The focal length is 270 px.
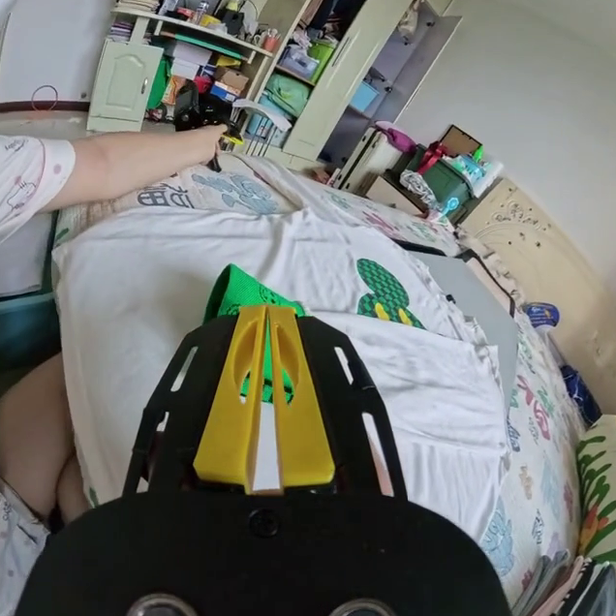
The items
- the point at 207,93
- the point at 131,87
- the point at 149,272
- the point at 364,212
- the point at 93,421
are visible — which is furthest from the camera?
the point at 207,93

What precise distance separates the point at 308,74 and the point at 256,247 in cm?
325.8

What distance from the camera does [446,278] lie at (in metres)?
1.124

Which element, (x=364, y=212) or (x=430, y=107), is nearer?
(x=364, y=212)

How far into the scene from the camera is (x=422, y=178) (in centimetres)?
258.5

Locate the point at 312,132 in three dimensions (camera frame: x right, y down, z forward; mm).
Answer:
(119, -2248, 3108)

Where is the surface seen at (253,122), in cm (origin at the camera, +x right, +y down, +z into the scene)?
(-57.1, -217.4, 272.6)

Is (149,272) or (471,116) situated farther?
(471,116)

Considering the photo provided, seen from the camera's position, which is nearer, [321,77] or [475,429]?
[475,429]

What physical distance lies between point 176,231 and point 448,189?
111.85 inches

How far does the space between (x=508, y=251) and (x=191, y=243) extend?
122.58 inches

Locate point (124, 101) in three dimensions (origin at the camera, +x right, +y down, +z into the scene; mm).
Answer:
(-1624, -1972, 1725)

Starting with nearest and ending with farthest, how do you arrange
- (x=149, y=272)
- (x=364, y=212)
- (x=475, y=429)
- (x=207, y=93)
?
(x=149, y=272) < (x=475, y=429) < (x=364, y=212) < (x=207, y=93)

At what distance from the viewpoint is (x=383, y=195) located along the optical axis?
8.646ft

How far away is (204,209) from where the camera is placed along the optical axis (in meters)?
0.493

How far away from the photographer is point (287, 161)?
128.86 inches

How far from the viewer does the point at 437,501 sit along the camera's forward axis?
0.311 meters

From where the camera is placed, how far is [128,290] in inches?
11.31

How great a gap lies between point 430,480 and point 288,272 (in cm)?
40.8

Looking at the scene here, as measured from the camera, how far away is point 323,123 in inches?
121.27

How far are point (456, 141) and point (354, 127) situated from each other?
1.474 m

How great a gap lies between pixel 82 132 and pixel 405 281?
2.995 metres

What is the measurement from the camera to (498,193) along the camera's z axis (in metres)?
2.484
